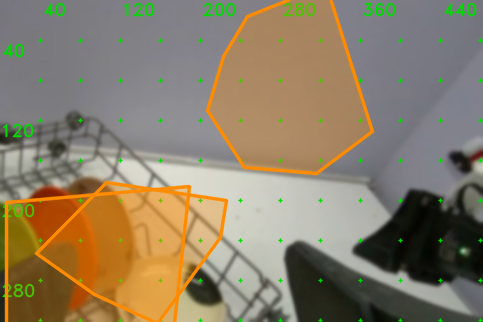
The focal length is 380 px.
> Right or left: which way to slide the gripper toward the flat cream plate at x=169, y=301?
left
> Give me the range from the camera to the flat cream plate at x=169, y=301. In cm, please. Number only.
52.9
